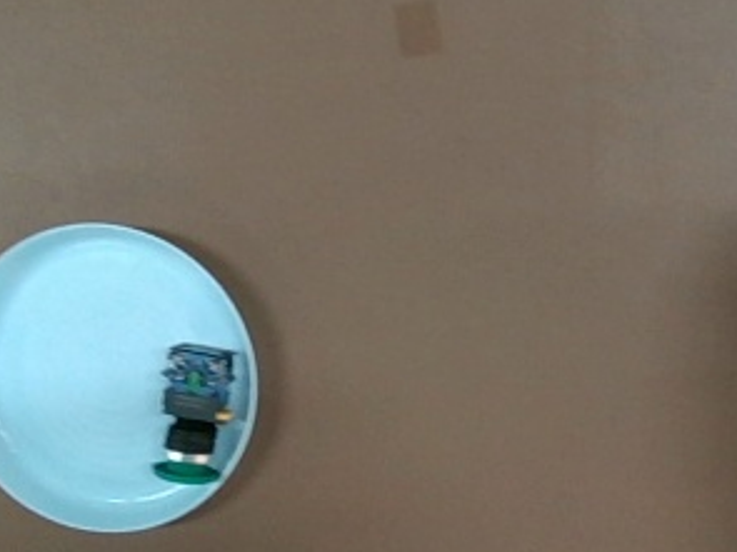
camera-to-spot at <425, 413> distance: 22.4in
depth at the spot at <433, 206>: 22.1in
the spot at <361, 338> z distance from camera: 22.5in
distance camera to the spot at <728, 278>: 21.4in
the spot at <206, 88> distance to camera: 22.6in
the spot at <258, 300> distance from viewpoint: 22.8in
